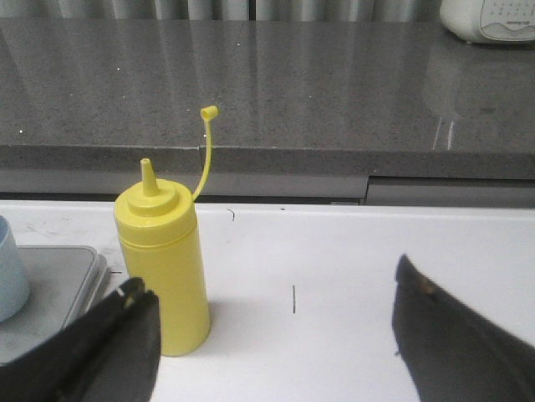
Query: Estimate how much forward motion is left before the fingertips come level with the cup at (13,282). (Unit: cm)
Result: The cup at (13,282) is 21.4 cm ahead.
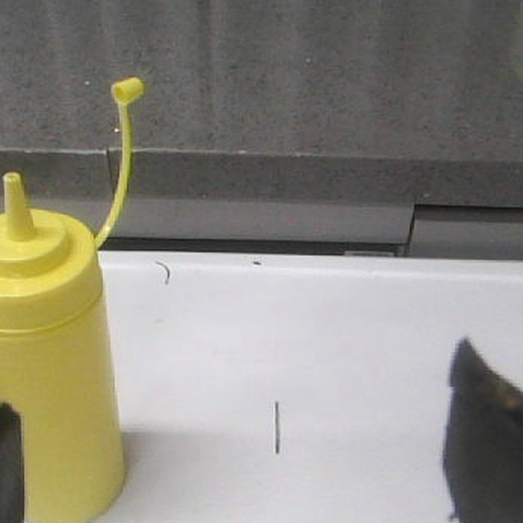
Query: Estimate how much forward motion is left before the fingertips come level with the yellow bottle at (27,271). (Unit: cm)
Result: The yellow bottle at (27,271) is 17.9 cm ahead.
